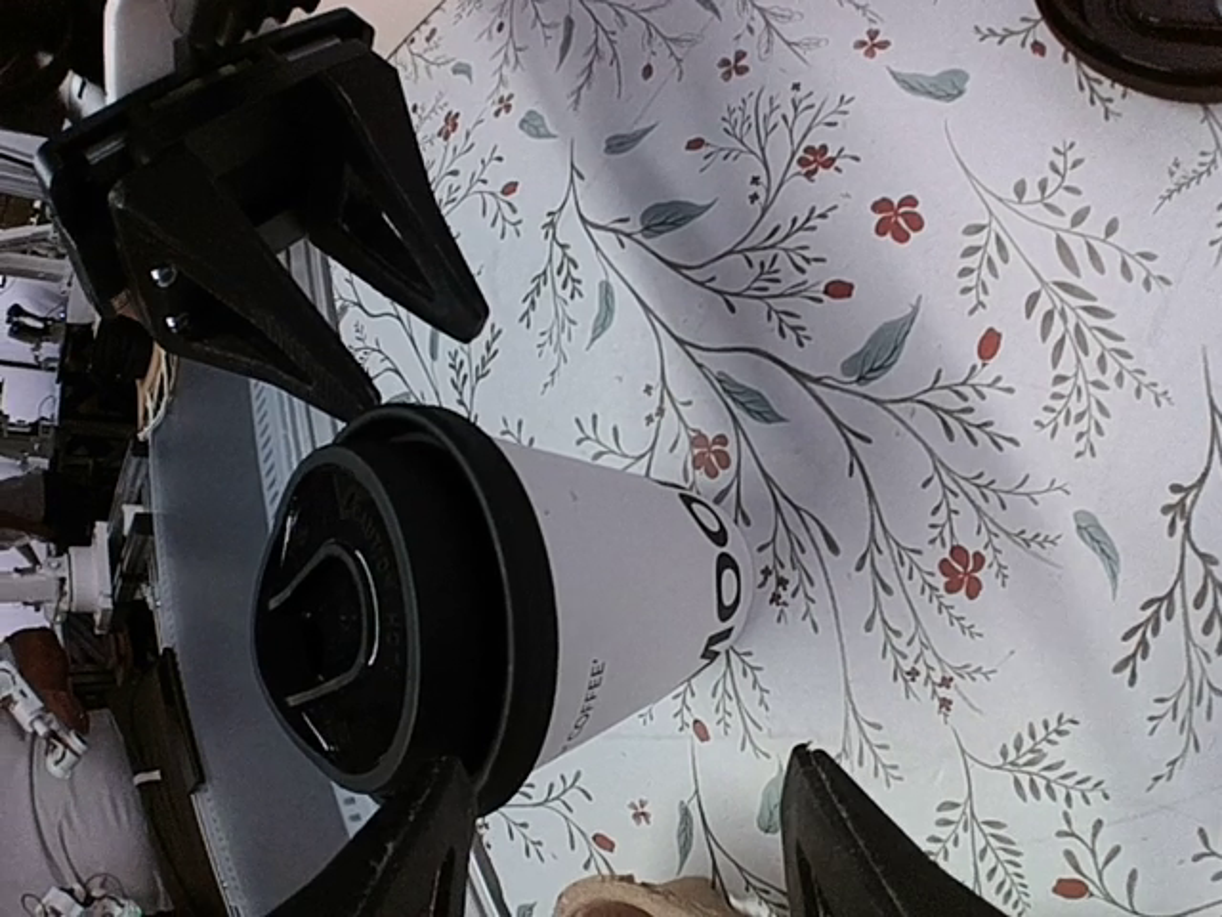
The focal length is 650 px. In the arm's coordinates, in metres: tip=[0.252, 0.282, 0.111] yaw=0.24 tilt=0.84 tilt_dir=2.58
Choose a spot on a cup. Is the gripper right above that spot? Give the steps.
Cup: at (650, 593)
Where the gripper would land: (842, 662)
Gap right in the picture ~ -0.022 m
Gap up in the picture ~ 0.027 m
Picture right, in the arm's axes = (cos(yaw), sin(yaw)) = (cos(0.24), sin(0.24)) = (0.971, 0.238)
Picture up, in the arm's axes = (-sin(yaw), cos(yaw)) = (-0.238, 0.971)
Move = gap right * picture right + gap up * picture up = -0.022 * (0.971, 0.238) + 0.027 * (-0.238, 0.971) = (-0.028, 0.021) m
Target = tip + move = (0.252, 0.282) + (-0.028, 0.021) = (0.224, 0.303) m
Distance to move = sqrt((-0.028)**2 + 0.021**2) = 0.035 m
Lined up (within 0.02 m)? 0.035 >= 0.02, so no
